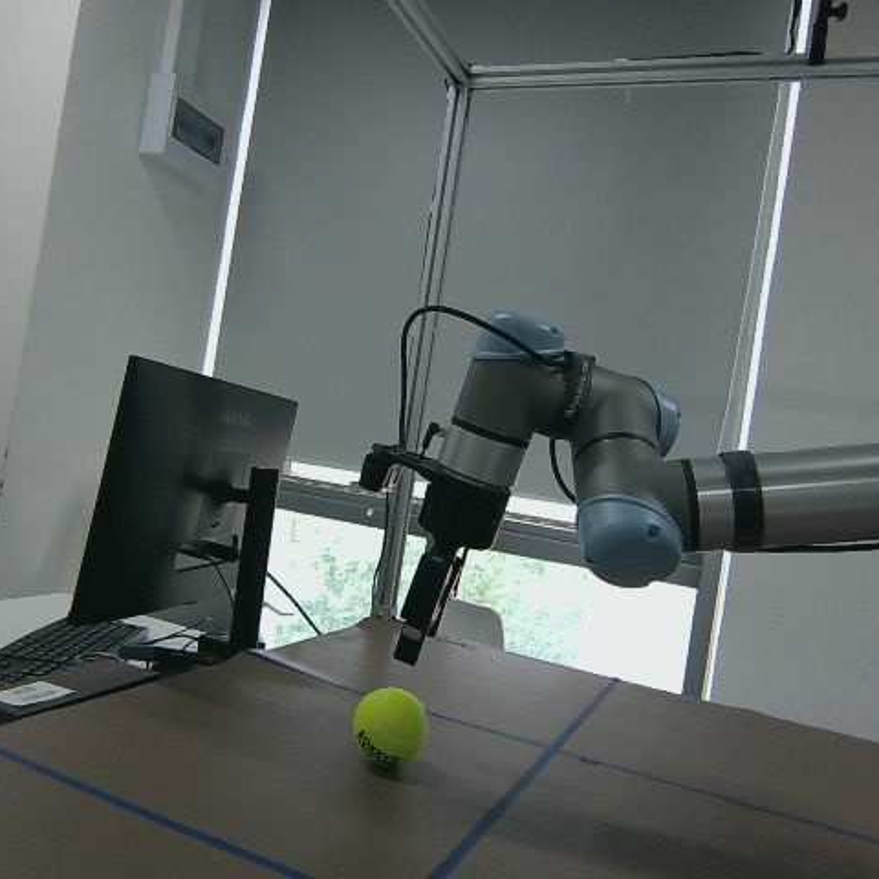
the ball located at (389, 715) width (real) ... 2.6 inches
